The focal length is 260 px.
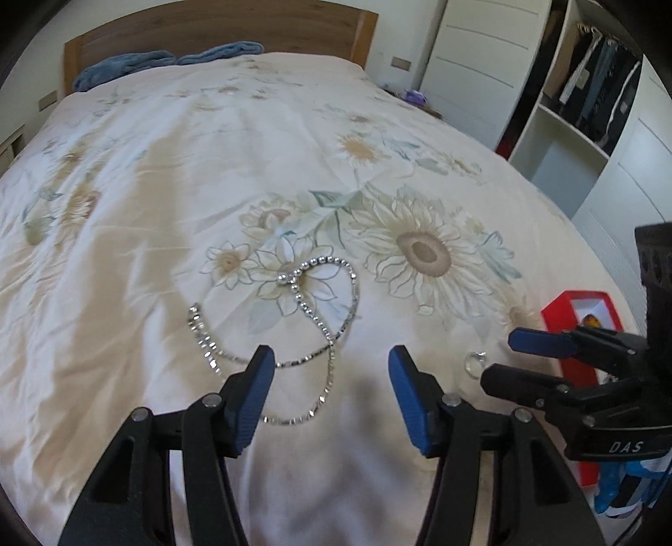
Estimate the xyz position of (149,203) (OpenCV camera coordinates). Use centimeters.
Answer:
(-15.5, -6.7, 17.1)

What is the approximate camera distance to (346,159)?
0.291 m

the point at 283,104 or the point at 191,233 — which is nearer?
the point at 191,233

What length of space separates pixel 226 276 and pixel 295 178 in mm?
135

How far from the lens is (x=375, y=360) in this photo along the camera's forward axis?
146mm

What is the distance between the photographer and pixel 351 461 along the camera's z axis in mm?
112

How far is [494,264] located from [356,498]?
0.231m

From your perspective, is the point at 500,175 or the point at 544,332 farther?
the point at 500,175

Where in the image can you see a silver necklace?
(311, 311)

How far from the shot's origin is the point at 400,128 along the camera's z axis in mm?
453

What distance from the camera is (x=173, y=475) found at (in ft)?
0.274

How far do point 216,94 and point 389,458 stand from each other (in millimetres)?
706

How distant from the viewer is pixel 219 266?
16.3 cm

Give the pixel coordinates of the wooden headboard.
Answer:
(218, 30)

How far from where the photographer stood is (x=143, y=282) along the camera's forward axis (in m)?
0.134

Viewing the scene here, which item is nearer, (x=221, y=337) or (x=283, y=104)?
(x=221, y=337)

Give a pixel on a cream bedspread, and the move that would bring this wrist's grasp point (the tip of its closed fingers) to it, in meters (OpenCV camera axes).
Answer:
(176, 218), offset (-0.130, -0.088, 0.051)

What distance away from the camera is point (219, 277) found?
15.9 centimetres

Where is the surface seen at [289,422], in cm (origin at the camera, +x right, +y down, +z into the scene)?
(-2.2, 7.3, 11.9)

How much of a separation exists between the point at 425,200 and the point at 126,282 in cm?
28.7
